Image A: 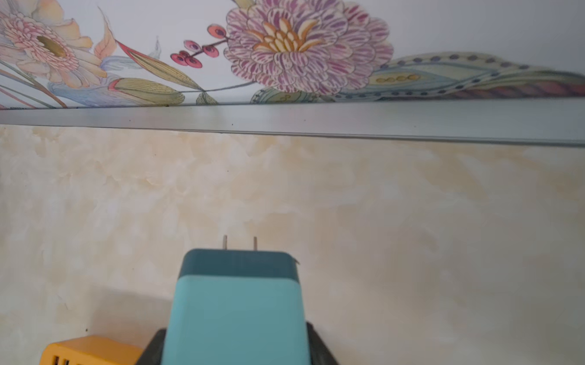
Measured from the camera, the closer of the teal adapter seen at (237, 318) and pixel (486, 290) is the teal adapter seen at (237, 318).
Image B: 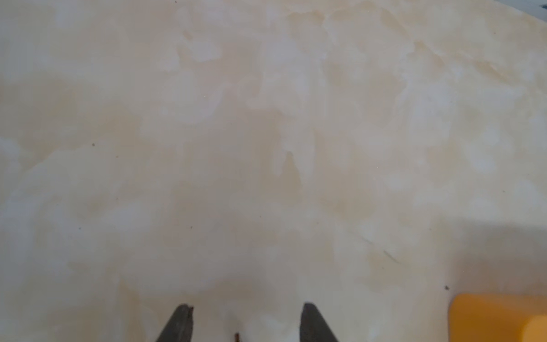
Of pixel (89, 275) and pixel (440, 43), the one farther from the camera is pixel (440, 43).
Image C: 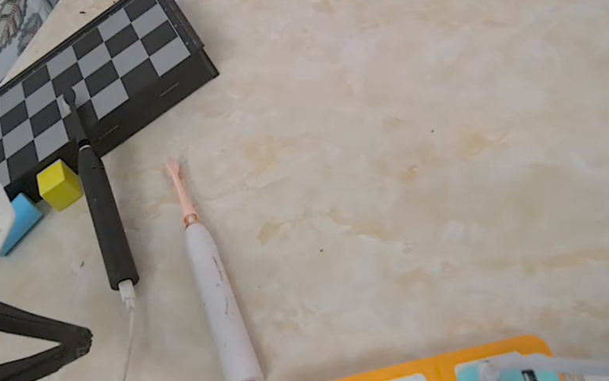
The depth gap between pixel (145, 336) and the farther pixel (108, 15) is 187 mm.
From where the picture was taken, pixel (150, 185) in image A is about 203 mm away.
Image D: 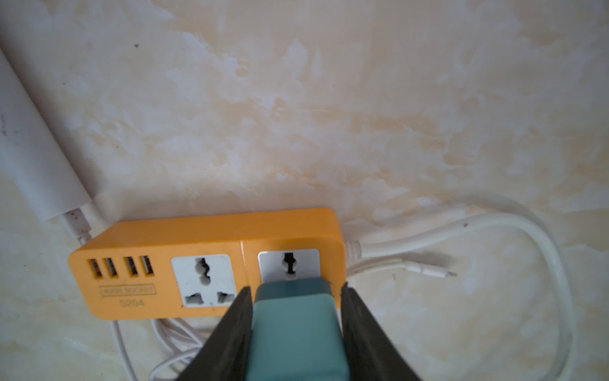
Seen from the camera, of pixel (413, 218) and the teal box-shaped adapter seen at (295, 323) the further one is pixel (413, 218).
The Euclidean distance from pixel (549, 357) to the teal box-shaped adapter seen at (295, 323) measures 227 mm.
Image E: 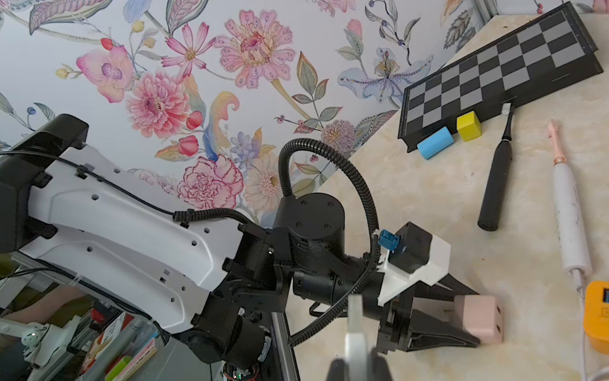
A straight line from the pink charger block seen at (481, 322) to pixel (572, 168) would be 215 mm long.
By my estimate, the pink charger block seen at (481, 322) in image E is 318 mm from the camera.
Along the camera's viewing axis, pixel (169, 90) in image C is 507 mm out.
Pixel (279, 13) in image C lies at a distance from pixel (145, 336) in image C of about 330 mm.
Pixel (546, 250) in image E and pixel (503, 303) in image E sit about 72 mm from each other.
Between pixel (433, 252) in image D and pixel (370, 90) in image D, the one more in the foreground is pixel (370, 90) in image D.
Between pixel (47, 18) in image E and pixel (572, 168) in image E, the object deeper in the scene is pixel (47, 18) in image E.
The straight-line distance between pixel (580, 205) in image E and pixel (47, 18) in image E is 827 mm.
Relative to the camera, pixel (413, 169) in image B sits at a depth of 149 mm.
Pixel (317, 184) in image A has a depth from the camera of 170 mm.
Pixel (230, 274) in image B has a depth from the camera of 120 mm.
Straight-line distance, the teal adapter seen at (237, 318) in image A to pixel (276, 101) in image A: 170 mm.
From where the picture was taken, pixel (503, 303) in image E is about 337 mm away.
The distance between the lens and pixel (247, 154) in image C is 463 mm.
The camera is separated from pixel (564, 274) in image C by 340 mm.
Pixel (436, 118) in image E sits 557 mm from the camera.
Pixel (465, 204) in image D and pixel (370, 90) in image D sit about 91 mm from each other.
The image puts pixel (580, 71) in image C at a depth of 416 mm.
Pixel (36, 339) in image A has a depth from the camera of 191 mm.
